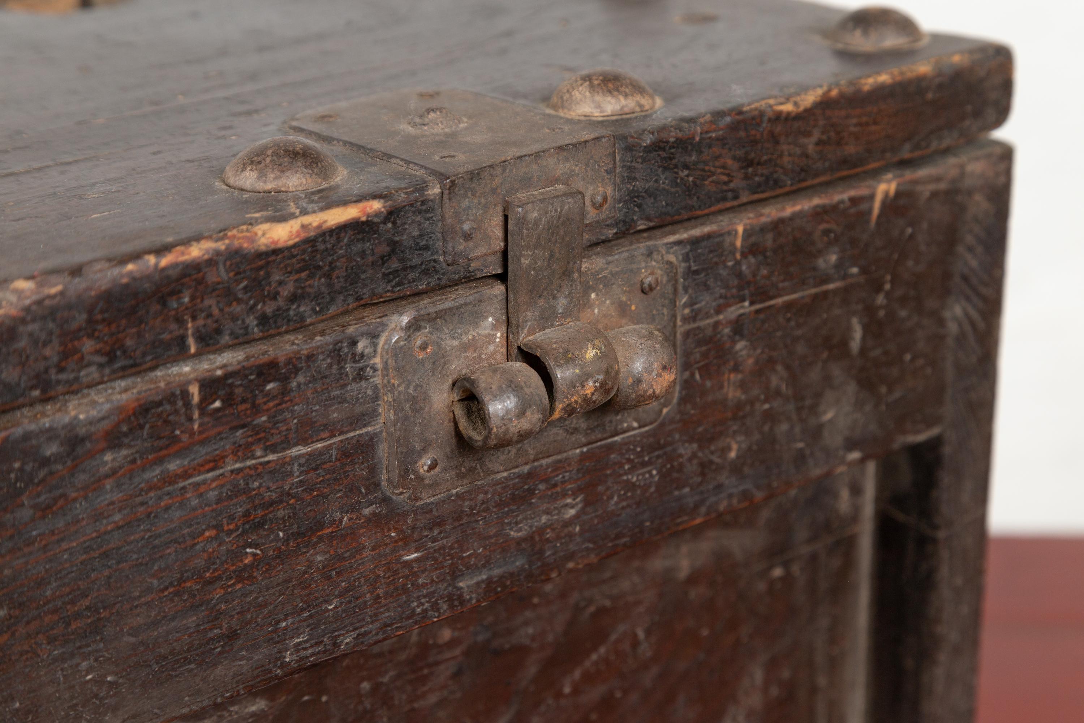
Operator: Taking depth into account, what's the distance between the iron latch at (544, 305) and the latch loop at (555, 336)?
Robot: 10 millimeters.
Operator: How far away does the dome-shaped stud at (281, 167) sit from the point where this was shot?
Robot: 454 millimeters.
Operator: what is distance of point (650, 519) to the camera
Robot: 528 millimeters.
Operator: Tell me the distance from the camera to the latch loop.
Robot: 471 millimeters.
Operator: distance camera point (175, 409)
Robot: 434 millimeters.
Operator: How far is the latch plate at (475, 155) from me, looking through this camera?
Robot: 466 millimeters.
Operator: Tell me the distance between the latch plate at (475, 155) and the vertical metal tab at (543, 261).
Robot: 30 millimeters.
